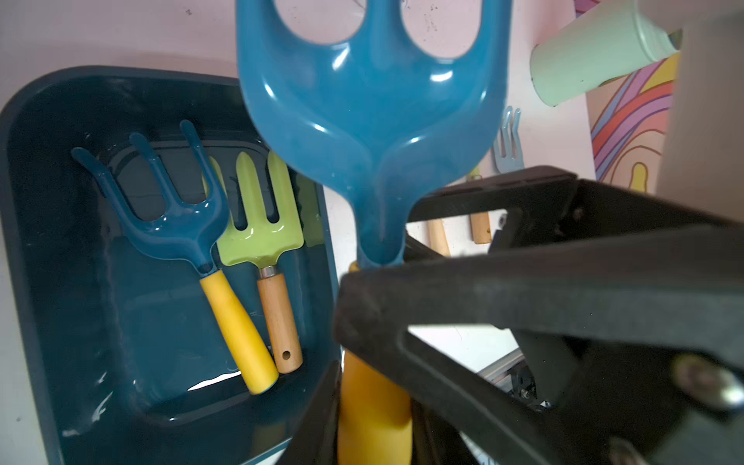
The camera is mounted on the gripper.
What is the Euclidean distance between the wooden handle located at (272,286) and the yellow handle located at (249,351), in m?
Estimated: 0.051 m.

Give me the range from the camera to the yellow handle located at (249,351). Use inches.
Maybe 8.3 in.

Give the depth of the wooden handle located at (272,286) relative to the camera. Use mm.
Depth: 222 mm.

